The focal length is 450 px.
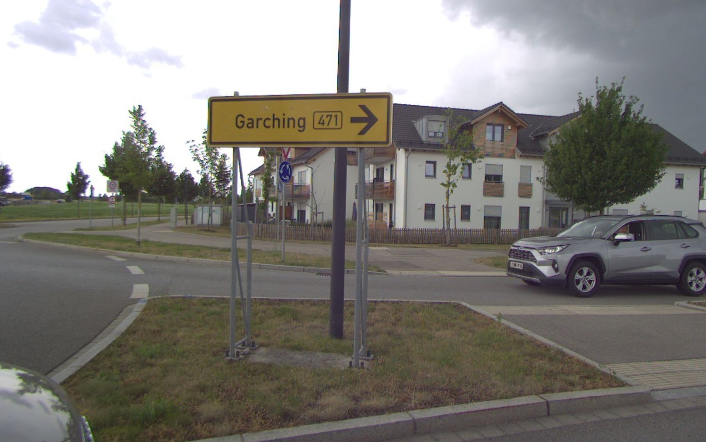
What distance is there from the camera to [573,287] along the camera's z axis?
9.07m

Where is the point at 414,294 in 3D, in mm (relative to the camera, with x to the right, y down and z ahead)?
(1108, 1277, 8241)

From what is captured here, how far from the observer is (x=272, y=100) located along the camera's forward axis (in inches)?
162

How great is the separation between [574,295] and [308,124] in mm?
6981

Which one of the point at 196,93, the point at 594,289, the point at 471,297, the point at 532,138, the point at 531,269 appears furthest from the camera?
the point at 532,138

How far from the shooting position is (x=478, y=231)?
28.6m

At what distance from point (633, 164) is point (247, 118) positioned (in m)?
17.1

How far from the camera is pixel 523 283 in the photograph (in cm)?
1021

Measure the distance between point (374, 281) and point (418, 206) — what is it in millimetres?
22417

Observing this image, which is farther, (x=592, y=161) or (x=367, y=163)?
(x=367, y=163)

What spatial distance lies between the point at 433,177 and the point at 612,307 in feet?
81.8

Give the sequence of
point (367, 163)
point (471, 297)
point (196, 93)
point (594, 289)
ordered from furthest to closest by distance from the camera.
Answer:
point (367, 163) > point (594, 289) > point (471, 297) > point (196, 93)

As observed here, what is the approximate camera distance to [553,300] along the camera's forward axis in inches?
311

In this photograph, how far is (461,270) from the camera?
12172mm

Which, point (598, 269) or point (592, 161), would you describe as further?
point (592, 161)

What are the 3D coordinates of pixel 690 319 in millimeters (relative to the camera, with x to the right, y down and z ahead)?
(4952, 1394, 6645)

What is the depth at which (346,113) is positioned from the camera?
397 cm

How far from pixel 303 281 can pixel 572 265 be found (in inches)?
211

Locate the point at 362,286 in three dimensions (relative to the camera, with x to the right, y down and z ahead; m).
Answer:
(0.18, 1.23, 8.95)

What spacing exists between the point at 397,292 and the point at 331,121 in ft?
16.0

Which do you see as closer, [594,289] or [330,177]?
[594,289]

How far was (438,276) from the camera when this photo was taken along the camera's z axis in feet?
35.8

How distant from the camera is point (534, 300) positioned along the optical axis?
8.02 meters
